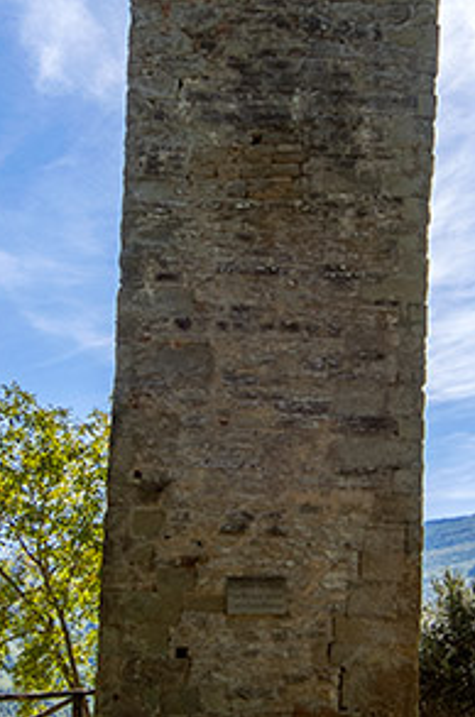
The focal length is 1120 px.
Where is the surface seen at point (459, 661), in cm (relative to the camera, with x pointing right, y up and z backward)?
(233, -314, -1234)

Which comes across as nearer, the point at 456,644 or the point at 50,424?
the point at 456,644

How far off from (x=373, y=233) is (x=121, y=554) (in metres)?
2.90

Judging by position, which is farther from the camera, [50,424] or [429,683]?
[50,424]

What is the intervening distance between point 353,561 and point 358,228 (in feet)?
7.72

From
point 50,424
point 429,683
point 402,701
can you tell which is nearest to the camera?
point 402,701

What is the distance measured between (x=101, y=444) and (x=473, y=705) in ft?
26.0

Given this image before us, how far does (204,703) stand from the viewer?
796 centimetres

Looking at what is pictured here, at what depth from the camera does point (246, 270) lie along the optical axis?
323 inches

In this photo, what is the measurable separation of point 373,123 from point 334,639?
3693 millimetres

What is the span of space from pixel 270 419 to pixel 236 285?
3.26 feet

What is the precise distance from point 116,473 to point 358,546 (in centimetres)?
177

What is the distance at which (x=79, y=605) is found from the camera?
59.6 feet

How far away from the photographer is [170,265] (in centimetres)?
823

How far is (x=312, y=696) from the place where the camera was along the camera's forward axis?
796 cm

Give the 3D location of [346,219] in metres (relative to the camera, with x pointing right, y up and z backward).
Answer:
(0.81, 1.03, -8.26)

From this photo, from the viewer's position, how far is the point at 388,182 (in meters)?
8.30

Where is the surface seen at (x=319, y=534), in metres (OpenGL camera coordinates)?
(0.57, -1.20, -8.06)

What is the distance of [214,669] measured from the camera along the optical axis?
7.97 meters

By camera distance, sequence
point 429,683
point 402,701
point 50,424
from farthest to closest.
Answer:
point 50,424, point 429,683, point 402,701

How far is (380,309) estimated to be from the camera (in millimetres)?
8211

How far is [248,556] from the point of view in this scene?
802cm

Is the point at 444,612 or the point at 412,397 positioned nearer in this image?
the point at 412,397
